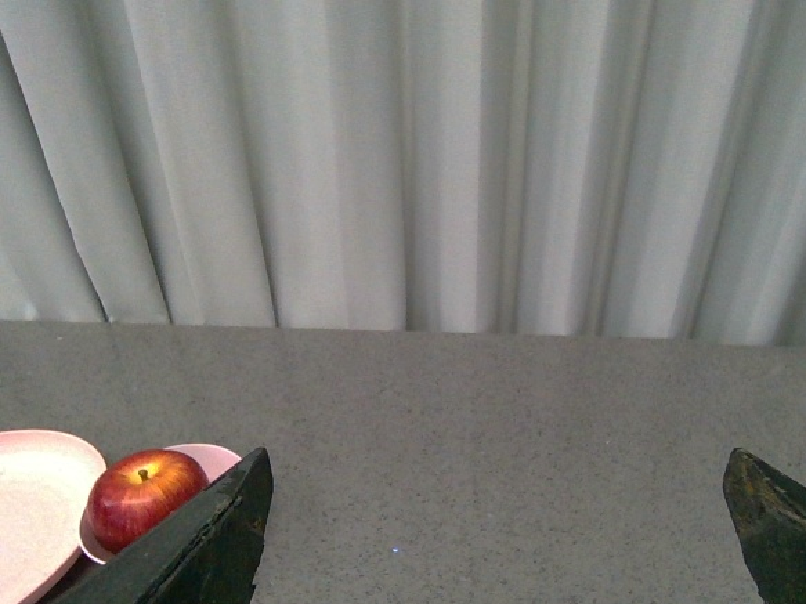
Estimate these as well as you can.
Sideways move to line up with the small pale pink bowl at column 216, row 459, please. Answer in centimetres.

left 20

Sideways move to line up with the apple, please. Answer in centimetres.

left 21

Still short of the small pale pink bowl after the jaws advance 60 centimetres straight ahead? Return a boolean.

False

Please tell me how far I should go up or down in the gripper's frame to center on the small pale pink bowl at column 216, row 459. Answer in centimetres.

down 25

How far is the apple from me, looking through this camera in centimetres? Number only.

38

